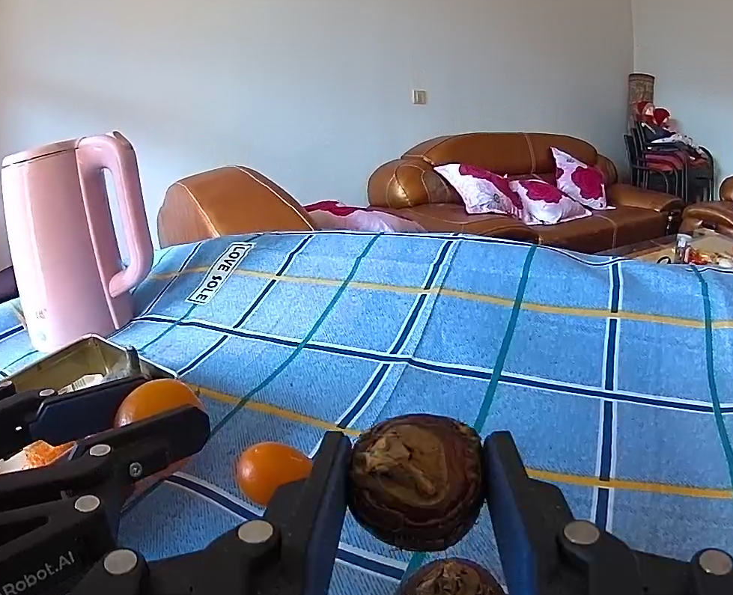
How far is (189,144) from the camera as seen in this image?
7.076 ft

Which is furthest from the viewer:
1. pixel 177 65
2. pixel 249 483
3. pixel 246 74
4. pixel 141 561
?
pixel 246 74

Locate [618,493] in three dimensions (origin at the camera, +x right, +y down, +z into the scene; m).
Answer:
(0.125, 0.098, 0.190)

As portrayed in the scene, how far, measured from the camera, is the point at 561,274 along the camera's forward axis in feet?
1.16

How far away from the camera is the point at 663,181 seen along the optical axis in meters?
3.07

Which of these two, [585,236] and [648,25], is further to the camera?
[648,25]

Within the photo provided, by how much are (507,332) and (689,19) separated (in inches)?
178.37

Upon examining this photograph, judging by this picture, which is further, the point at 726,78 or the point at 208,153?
the point at 726,78

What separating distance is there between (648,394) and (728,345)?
0.09 metres

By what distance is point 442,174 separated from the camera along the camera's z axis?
2401 mm

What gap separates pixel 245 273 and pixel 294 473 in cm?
29.5

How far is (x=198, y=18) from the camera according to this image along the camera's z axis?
1952mm

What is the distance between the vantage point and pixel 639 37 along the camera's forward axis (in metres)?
3.35

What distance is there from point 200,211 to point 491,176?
64.45 inches

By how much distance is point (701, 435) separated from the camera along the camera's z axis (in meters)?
0.21

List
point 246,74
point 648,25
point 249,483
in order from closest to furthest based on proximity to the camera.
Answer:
point 249,483
point 246,74
point 648,25

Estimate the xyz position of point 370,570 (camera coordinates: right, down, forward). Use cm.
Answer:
(-0.1, 11.7, 17.4)

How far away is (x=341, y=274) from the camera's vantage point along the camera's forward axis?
0.43m

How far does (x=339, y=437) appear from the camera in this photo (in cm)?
11.2

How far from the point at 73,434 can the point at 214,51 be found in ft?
7.97

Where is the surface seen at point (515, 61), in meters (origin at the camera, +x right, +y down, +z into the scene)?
(1.036, -1.740, 2.910)

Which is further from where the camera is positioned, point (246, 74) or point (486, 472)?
point (246, 74)

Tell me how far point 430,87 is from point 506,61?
0.71 meters
